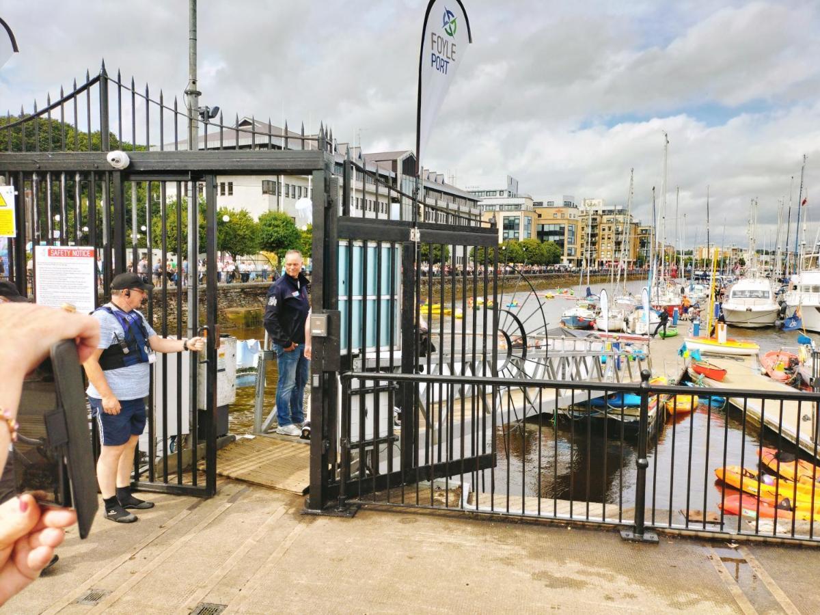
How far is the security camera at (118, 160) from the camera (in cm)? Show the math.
Edges: (106, 160), (130, 160)
Real span ~ 19.3 cm
Span in pixels = 130 - 106 = 24 px
Focal length ~ 600 px
Depth = focal length * real span / span in pixels = 600 * 19.3 / 24 = 482.5 cm
